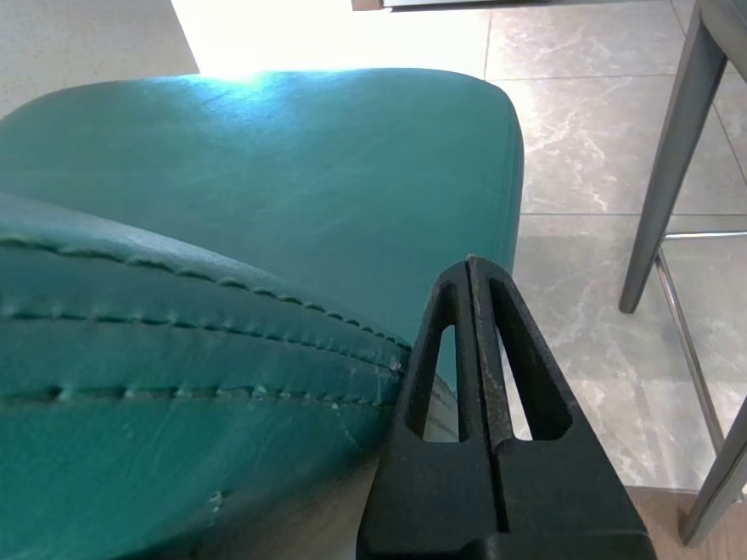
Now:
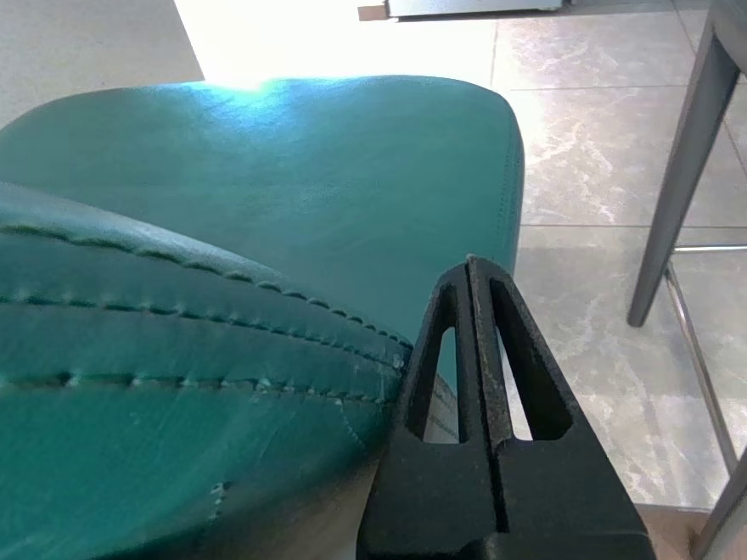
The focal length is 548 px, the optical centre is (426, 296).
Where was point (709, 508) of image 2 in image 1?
[697, 489]
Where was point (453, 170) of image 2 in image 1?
[440, 151]
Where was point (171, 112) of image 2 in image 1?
[164, 98]
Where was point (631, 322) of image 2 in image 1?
[622, 308]
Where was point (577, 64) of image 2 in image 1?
[571, 53]
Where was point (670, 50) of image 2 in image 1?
[663, 39]
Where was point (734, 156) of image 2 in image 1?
[726, 145]
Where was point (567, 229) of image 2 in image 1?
[560, 218]
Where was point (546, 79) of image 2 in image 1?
[539, 68]
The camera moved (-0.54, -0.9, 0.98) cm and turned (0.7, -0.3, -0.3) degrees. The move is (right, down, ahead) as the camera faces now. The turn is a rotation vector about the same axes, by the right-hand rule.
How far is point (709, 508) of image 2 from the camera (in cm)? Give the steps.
Match in image 1: (697, 489)
Lens distortion: small
Without the rotation = (697, 489) rotated by (-0.7, 0.3, 0.3) degrees = (701, 499)
Shift in y = 499 - 508 = -9 px, too small to triangulate
Estimated depth: about 79.3 cm
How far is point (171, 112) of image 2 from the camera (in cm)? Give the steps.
Match in image 1: (164, 98)
Lens distortion: small
Without the rotation = (164, 98) rotated by (-0.7, 0.3, 0.3) degrees = (170, 105)
Shift in y = 105 - 112 = -7 px, too small to triangulate
Estimated depth: about 42.3 cm
